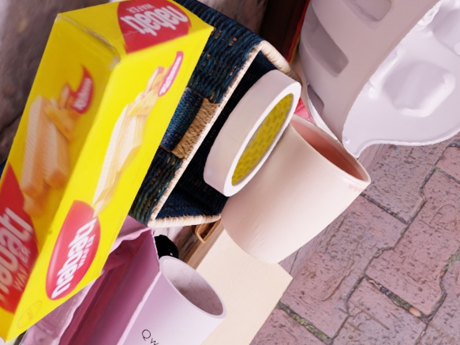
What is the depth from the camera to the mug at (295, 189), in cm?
60.0
